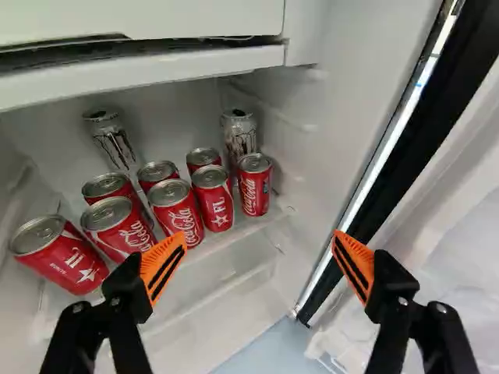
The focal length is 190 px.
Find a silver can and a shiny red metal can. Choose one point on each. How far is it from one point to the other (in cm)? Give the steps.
Silver can: pixel (111, 139), depth: about 30.6 cm
Shiny red metal can: pixel (172, 200), depth: about 22.8 cm
Difference in the image plane: about 16.9 cm
Depth difference = 30.6 - 22.8 = 7.8 cm
Distance = sqrt(difference in the image plane^2 + depth difference^2) = sqrt(16.9^2 + 7.8^2) = 18.6 cm
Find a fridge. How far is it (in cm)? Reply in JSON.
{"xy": [328, 74], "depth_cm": 19.8}
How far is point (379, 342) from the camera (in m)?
0.085
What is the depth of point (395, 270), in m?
0.114
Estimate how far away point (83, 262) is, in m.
0.219
